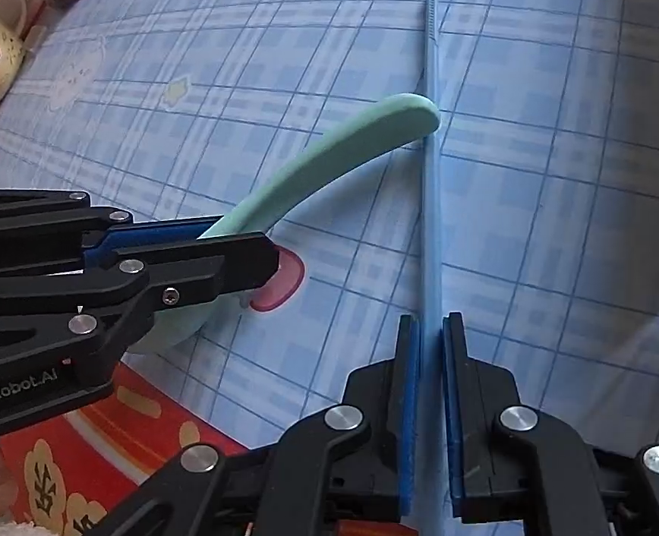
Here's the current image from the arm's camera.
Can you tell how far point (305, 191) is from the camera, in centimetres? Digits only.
14.7
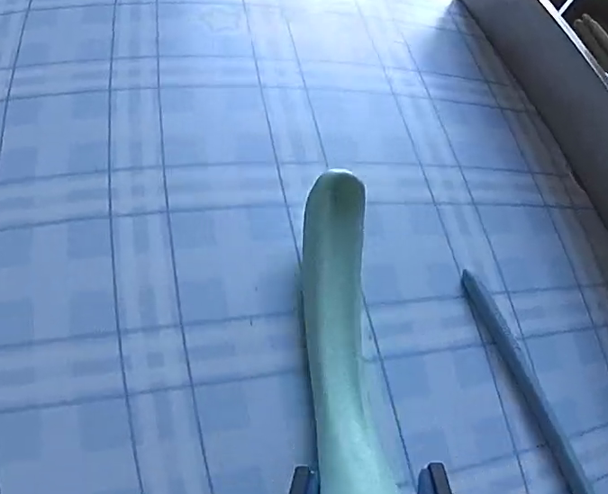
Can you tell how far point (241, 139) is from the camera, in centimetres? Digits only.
17.4
